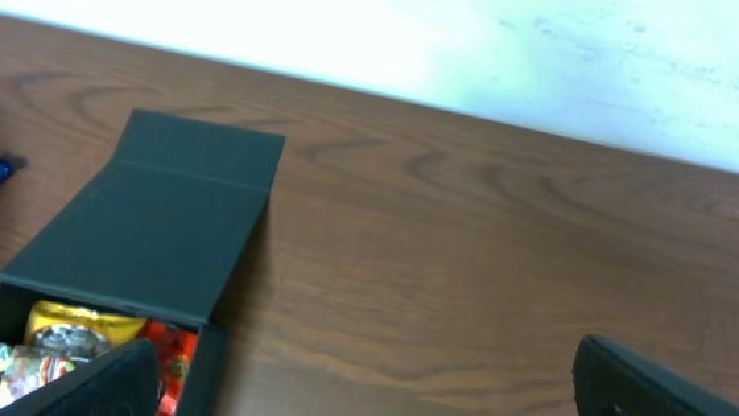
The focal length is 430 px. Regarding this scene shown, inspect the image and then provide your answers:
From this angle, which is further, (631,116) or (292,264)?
(631,116)

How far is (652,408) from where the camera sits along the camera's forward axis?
0.223 ft

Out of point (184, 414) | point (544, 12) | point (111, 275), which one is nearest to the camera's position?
point (184, 414)

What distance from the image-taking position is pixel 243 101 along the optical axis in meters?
0.556

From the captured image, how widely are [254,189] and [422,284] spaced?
0.746 feet

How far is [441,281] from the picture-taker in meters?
0.484

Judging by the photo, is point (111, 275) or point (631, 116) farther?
point (631, 116)

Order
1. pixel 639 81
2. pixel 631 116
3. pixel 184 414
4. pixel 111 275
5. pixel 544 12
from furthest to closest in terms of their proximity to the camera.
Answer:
pixel 631 116, pixel 639 81, pixel 544 12, pixel 111 275, pixel 184 414

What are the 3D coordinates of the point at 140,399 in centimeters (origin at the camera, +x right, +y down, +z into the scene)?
(-4.9, 4.1, 8.9)

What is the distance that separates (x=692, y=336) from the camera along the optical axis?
0.475 meters

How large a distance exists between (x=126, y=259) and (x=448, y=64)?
1.365ft

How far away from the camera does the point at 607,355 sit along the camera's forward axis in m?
0.083

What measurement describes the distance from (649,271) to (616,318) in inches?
2.94

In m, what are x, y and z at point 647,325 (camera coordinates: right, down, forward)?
(0.309, 0.131, 0.477)

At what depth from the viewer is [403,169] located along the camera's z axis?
534 mm

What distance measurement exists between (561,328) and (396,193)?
238 mm

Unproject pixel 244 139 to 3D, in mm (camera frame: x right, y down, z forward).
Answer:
(-157, -86, 535)

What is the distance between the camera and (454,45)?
495mm

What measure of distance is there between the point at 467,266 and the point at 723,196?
34.7 cm

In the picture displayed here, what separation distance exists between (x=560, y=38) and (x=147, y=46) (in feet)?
1.716

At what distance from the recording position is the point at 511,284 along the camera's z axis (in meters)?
0.487

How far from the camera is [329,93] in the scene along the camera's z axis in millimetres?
569
